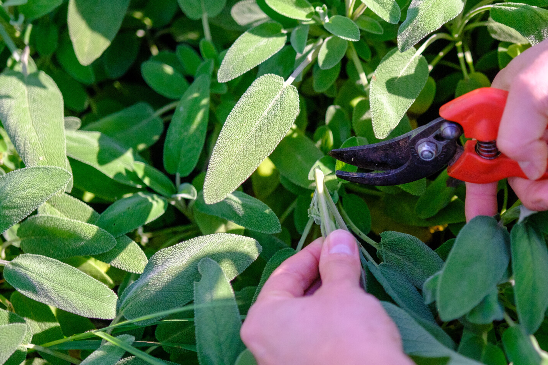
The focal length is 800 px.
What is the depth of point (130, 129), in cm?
61.7
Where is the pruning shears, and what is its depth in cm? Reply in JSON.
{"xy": [485, 151], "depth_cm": 46.0}
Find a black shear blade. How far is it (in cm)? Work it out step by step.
Position in the image: (402, 156)
Endpoints: (337, 172), (456, 141)
Span in the image = sqrt((456 - 337)^2 + (172 - 141)^2) = 123 px
Actual span ≈ 7.5 cm
Depth = focal length * actual span / span in the image = 800 * 7.5 / 123 = 48.8 cm
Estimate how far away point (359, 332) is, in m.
0.376
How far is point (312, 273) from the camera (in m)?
0.468
